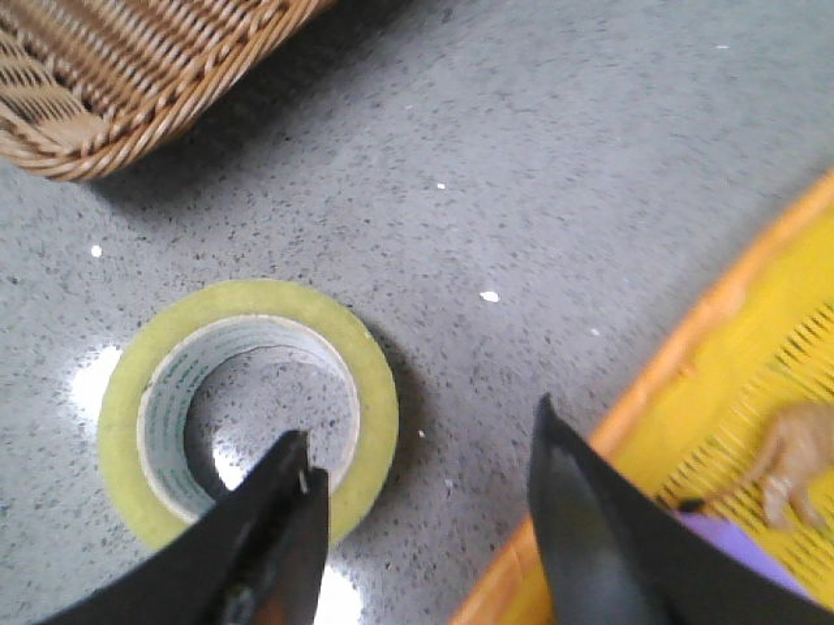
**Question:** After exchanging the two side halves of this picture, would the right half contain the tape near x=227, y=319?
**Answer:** Yes.

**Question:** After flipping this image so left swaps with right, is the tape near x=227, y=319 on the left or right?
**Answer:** Right.

